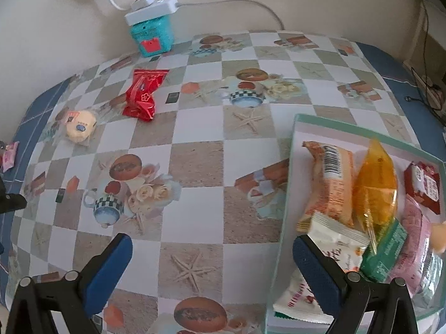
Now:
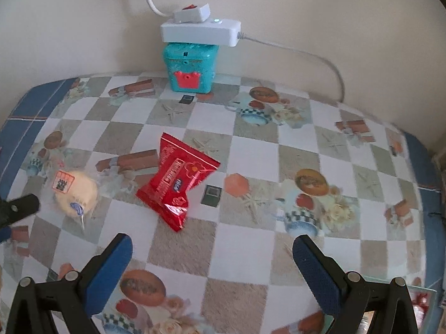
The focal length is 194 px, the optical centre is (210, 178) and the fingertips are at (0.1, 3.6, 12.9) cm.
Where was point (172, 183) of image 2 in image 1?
[139, 87]
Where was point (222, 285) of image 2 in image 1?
[184, 147]
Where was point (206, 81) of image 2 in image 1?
[165, 42]
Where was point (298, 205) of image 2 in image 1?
[240, 88]
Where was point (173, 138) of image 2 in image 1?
[141, 70]
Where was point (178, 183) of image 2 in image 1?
[143, 85]
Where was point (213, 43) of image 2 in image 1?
[160, 15]
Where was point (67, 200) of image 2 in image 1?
[74, 126]
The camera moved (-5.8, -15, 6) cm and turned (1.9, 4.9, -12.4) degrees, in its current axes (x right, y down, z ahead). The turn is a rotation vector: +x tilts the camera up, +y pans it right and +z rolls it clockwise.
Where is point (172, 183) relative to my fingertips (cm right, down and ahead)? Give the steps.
In image 1: (139, 87)
Lens distortion: too large to triangulate
Estimated depth ~ 18.1 cm
Right of the camera ~ -3.7 cm
Down from the camera ~ 0.5 cm
From the fingertips = (right, down, depth) - fingertips = (-3.7, 0.5, 18.1) - (0.1, 3.6, 12.9) = (-3.8, -3.1, 5.2) cm
If I closed now, would that point be between the fingertips? no
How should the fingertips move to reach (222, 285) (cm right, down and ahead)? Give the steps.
In image 1: (184, 147)
Lens distortion: too large to triangulate
Estimated depth ~ 17.7 cm
Right of the camera ~ 1.2 cm
Down from the camera ~ 11.1 cm
From the fingertips = (right, down, depth) - fingertips = (1.2, 11.1, 17.7) - (0.1, 3.6, 12.9) = (1.1, 7.5, 4.8) cm
If I closed now, would that point be between the fingertips? no
